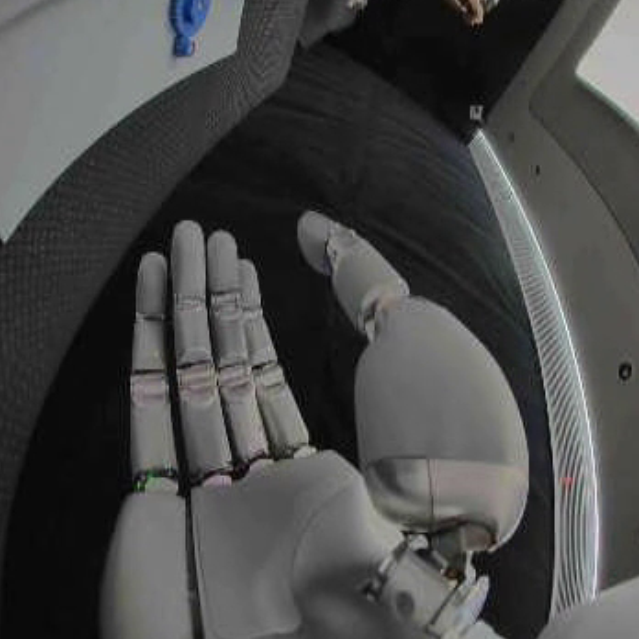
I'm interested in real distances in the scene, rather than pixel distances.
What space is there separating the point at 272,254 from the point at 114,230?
0.586 m

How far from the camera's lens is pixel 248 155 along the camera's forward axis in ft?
3.108

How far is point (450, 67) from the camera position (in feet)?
6.092

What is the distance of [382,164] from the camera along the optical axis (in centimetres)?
131.5

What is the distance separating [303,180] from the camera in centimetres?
100.0

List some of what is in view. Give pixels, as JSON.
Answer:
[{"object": "disc", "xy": [190, 6]}, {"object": "board", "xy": [48, 76]}]

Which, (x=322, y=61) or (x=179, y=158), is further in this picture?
(x=322, y=61)

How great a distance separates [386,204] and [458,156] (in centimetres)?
161.2

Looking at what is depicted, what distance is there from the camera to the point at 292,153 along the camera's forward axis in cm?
105.2

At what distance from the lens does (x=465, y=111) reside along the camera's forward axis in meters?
2.149

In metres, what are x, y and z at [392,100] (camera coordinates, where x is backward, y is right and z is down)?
(-1.951, 0.701, -1.678)

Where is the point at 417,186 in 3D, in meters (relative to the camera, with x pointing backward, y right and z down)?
(-1.368, 0.606, -0.653)

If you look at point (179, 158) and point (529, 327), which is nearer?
point (179, 158)

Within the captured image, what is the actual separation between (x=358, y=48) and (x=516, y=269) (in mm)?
2293

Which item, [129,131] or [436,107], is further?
[436,107]

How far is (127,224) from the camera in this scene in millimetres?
247

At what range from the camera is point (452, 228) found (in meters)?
1.341

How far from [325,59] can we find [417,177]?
4.675ft
